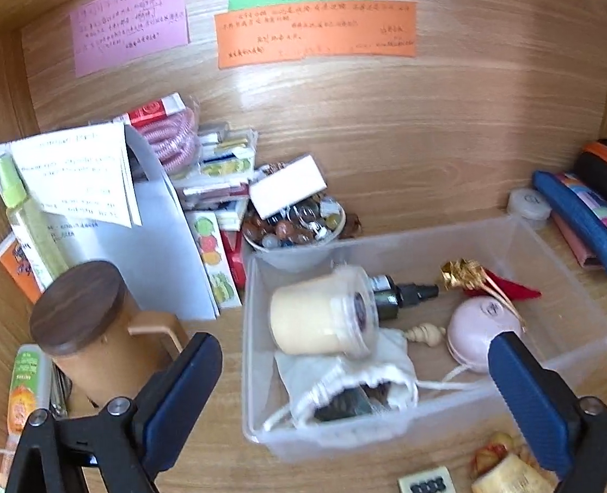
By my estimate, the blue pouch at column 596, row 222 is 0.274 m from the camera.
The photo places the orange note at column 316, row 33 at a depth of 0.291 m.
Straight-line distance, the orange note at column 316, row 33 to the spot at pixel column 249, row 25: 0.069 m.
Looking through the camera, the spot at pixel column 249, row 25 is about 0.283 m away.
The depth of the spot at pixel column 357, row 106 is 0.341 m.
